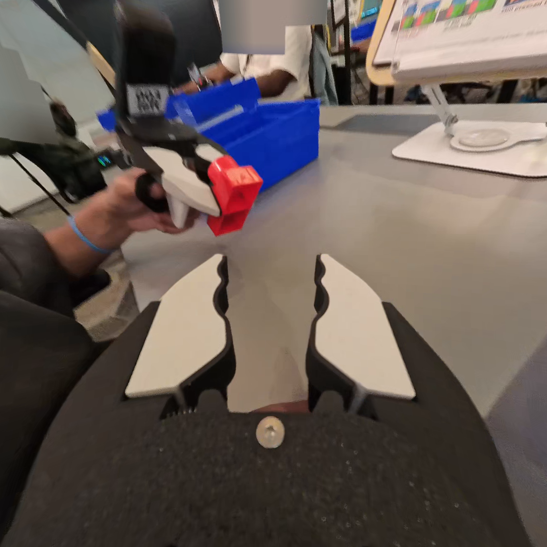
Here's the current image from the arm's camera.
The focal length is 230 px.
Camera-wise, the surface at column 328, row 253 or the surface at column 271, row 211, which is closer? surface at column 328, row 253
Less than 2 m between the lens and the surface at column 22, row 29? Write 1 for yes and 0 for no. 0
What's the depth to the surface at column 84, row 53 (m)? 3.276
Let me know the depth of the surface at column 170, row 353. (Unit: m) 0.070
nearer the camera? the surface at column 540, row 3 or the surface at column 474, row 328 surface at column 474, row 328
